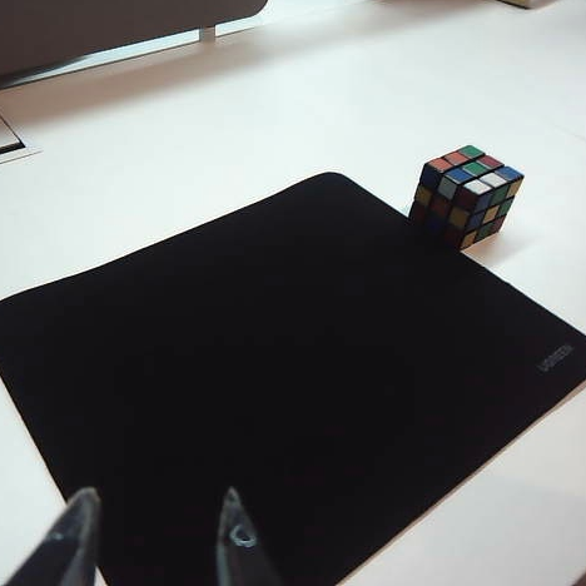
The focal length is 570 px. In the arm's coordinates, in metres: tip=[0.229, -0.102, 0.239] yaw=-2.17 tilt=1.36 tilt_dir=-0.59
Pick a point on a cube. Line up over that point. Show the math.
Cube: at (467, 190)
Spot straight below the gripper: below the picture
Gap right in the picture ≈ 0.200 m
Gap up in the picture ≈ 0.346 m
Picture right, in the arm's axes = (cos(yaw), sin(yaw)) = (cos(-2.17), sin(-2.17)) = (-0.564, -0.826)
Picture up, in the arm's axes = (-sin(yaw), cos(yaw)) = (0.826, -0.564)
Move = gap right · picture right + gap up · picture up = 0.200 · (-0.564, -0.826) + 0.346 · (0.826, -0.564) = (0.173, -0.360) m
New position = tip + move = (0.229, -0.102) + (0.173, -0.360) = (0.402, -0.462) m
Distance to move = √(0.173² + (-0.360)²) = 0.399 m
Already lined up (within 0.02 m)? 0.399 ≥ 0.02, so no
